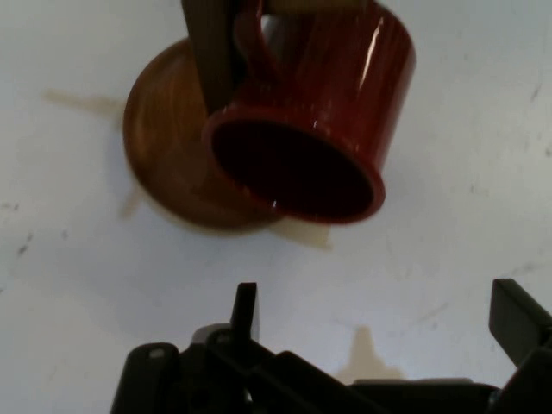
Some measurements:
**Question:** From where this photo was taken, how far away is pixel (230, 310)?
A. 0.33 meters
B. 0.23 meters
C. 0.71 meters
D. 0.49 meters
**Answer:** A.

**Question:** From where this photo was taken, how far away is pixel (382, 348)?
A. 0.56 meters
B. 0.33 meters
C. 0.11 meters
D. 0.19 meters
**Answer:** B.

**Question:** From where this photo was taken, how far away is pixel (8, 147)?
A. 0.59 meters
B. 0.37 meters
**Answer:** B.

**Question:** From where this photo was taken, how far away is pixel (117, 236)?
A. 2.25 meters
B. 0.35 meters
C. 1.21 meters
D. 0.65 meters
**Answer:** B.

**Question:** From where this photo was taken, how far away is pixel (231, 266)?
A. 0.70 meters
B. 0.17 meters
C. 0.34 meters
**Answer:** C.

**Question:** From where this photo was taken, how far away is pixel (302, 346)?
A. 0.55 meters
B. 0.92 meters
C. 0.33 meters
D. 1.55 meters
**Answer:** C.

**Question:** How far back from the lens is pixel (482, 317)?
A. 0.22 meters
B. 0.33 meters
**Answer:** B.

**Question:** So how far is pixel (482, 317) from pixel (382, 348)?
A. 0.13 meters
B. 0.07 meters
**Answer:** B.

